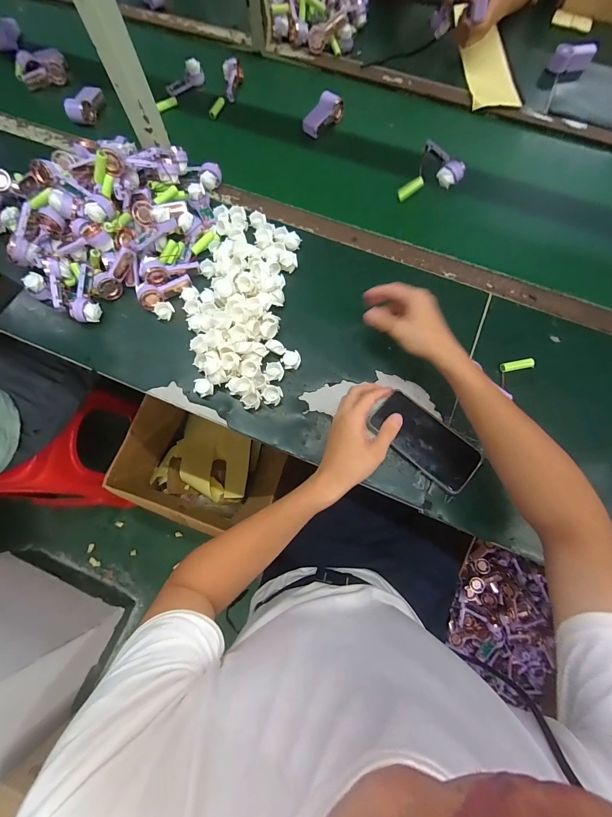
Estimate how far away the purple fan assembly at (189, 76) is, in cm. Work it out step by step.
Edge pixels: (165, 88), (204, 73)
Real size across the view ≈ 9.1 cm
Size in the image = sqrt((204 - 165)^2 + (88 - 73)^2) = 42 px
Focal length ≈ 320 px
Distance from the camera = focal length * real size / size in the image = 320 * 9.1 / 42 = 69.3 cm
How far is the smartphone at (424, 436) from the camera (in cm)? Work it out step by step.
Edge pixels: (376, 405), (470, 479)
Real size across the view ≈ 18.5 cm
Size in the image = sqrt((470 - 376)^2 + (479 - 405)^2) = 120 px
Distance from the camera = focal length * real size / size in the image = 320 * 18.5 / 120 = 49.3 cm
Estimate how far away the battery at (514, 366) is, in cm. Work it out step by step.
Edge pixels: (499, 368), (535, 362)
Real size across the view ≈ 6.1 cm
Size in the image = sqrt((535 - 499)^2 + (368 - 362)^2) = 36 px
Distance from the camera = focal length * real size / size in the image = 320 * 6.1 / 36 = 54.2 cm
